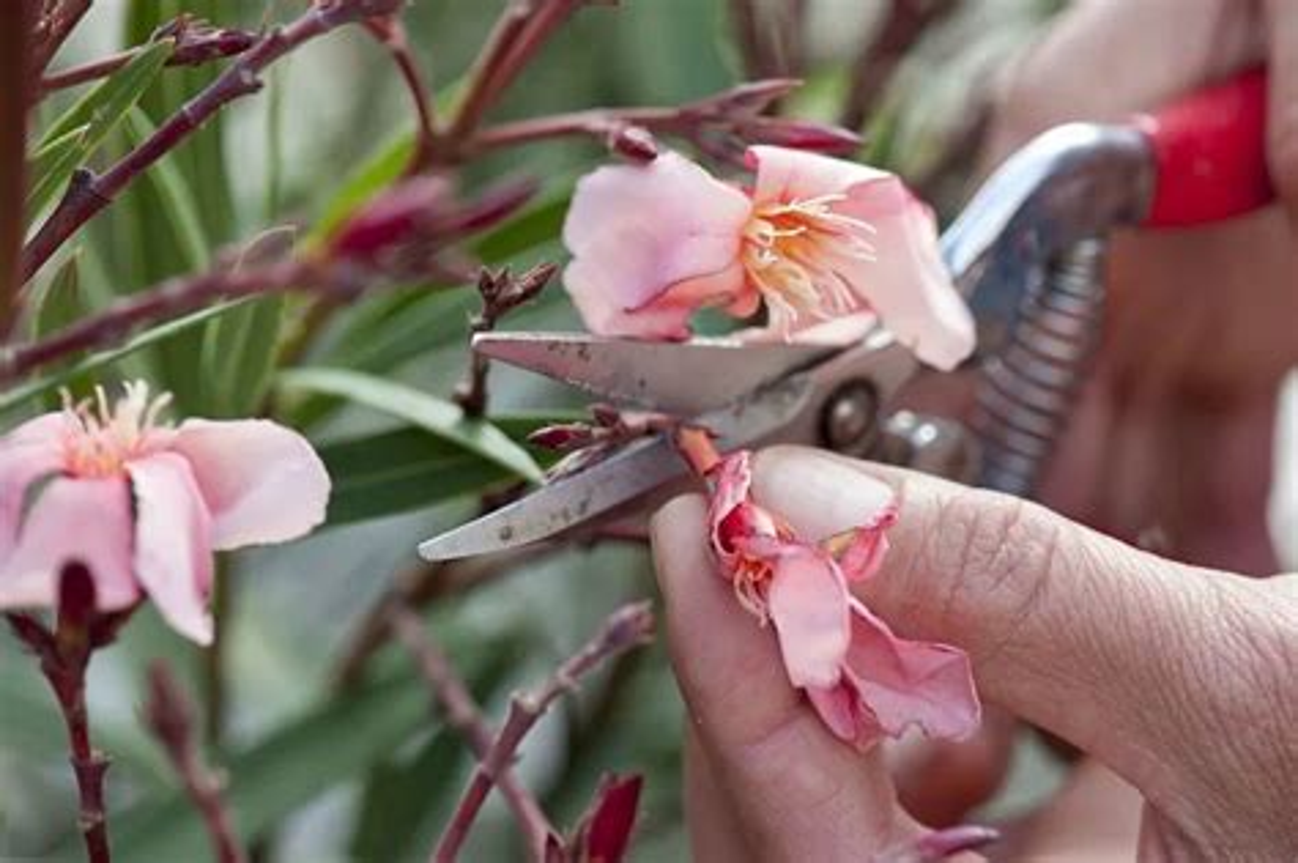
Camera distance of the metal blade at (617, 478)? About 41 centimetres
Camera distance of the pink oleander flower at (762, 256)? About 39 centimetres
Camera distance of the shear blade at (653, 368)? About 41 centimetres
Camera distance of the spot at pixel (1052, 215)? About 48 centimetres
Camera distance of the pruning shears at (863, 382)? About 45 centimetres
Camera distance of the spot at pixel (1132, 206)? About 50 centimetres
